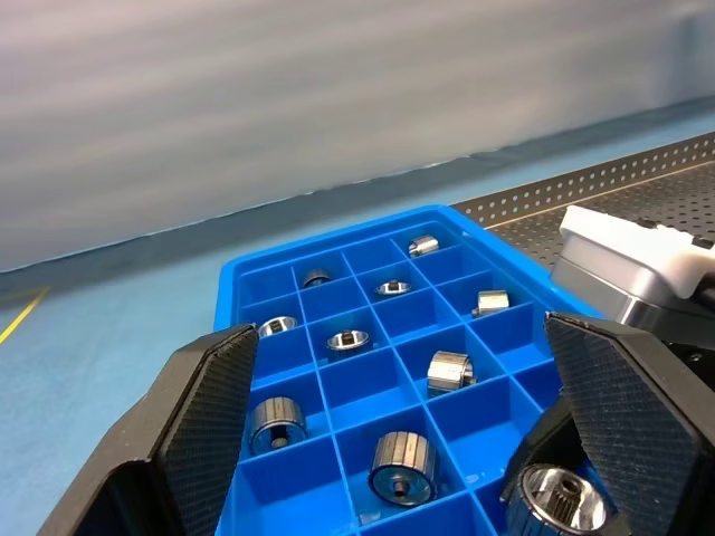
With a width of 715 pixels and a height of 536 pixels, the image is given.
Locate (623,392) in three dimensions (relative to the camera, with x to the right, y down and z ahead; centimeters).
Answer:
(4.6, 2.2, 7.6)

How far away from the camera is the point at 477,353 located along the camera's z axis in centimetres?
29.0

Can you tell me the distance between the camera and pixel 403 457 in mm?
222

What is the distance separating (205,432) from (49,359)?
47.1 centimetres

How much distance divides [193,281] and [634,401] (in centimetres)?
53.3

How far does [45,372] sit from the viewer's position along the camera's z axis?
0.423 metres

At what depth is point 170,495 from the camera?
0.205 ft

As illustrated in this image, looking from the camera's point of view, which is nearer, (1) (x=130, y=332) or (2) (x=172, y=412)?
(2) (x=172, y=412)

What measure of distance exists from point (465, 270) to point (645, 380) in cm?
32.2

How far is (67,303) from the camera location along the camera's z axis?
0.551 m

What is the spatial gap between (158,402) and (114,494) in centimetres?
1.4

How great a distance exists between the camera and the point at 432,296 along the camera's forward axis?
0.349 meters

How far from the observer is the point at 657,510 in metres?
0.067

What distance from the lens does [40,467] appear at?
0.315m

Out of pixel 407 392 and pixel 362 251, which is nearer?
pixel 407 392

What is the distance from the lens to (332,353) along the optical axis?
12.65 inches

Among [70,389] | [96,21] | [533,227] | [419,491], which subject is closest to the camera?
[419,491]

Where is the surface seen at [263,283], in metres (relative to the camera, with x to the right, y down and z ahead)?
(-0.086, 0.012, 0.403)

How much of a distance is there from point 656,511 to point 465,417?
0.195m

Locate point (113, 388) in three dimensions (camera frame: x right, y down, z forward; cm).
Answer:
(-21.5, 10.4, 38.4)

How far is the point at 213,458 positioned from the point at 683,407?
0.075 meters

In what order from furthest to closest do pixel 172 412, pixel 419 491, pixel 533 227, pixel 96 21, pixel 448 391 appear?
pixel 96 21 → pixel 533 227 → pixel 448 391 → pixel 419 491 → pixel 172 412
